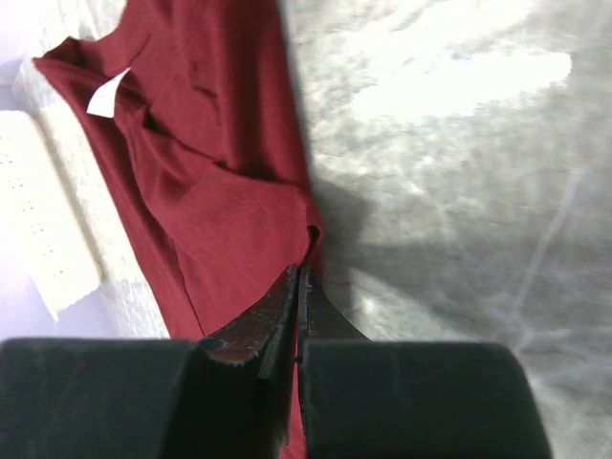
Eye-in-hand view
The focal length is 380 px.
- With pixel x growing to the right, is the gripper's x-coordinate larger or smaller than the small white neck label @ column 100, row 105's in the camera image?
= larger
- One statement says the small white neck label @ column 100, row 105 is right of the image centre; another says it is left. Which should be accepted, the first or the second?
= the second
